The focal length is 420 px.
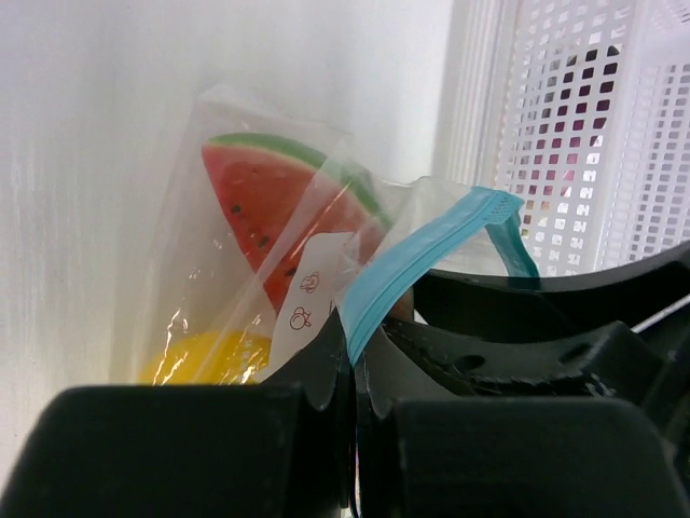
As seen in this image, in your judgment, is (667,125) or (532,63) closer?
(532,63)

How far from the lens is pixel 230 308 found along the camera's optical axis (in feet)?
0.704

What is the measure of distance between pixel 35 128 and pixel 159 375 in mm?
117

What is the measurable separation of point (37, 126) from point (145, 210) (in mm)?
49

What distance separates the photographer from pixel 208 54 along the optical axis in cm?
19.1

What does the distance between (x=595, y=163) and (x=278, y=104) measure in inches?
7.34

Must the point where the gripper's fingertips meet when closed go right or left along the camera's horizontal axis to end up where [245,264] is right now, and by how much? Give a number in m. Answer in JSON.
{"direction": "left", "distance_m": 0.055}

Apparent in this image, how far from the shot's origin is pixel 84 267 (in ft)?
0.580

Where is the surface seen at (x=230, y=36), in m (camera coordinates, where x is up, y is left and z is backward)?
(0.104, 0.056, -0.195)

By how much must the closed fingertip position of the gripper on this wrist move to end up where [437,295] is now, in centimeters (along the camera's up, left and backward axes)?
(0.4, -3.7, -3.3)

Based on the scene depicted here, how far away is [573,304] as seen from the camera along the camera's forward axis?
142 mm

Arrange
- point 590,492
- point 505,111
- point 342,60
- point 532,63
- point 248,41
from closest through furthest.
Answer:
point 590,492
point 248,41
point 342,60
point 532,63
point 505,111

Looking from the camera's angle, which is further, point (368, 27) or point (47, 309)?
point (368, 27)

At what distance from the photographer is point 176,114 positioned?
187 millimetres

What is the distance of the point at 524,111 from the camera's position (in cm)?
31.0

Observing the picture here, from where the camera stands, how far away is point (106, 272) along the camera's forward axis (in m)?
0.182

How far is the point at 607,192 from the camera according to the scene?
0.239 meters

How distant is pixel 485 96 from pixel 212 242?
23.3cm

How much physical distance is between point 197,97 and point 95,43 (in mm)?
43

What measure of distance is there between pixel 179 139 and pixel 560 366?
0.578 feet

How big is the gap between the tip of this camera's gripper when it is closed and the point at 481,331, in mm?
57

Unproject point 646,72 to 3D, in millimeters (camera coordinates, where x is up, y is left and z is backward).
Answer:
(189, -299, -420)

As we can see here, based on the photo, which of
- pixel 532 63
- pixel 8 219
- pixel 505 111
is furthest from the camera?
pixel 505 111

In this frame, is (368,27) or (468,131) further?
(468,131)

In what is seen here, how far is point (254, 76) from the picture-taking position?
0.676ft

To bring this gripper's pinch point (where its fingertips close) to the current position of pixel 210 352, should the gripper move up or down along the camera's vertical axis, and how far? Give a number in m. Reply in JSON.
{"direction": "down", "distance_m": 0.027}

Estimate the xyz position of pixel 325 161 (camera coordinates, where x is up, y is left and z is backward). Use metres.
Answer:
(0.055, 0.014, -0.235)
